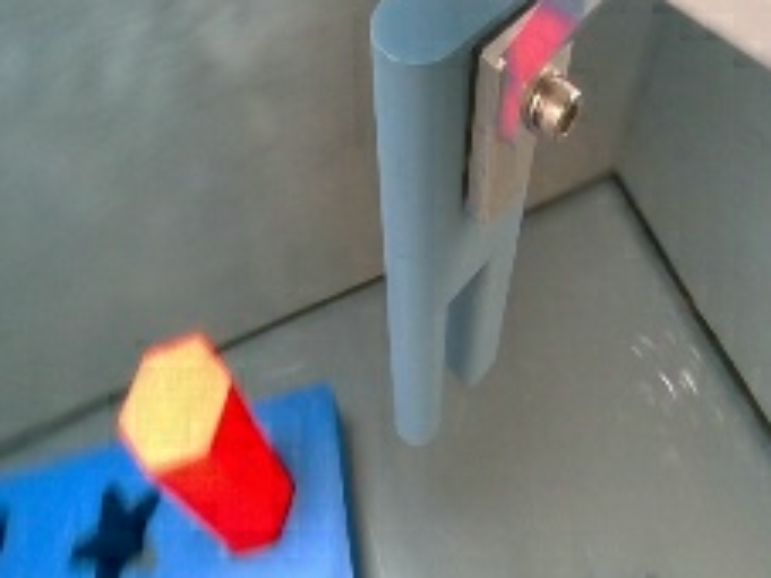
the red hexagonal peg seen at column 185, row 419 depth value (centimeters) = 19.3
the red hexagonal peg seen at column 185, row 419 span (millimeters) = 99
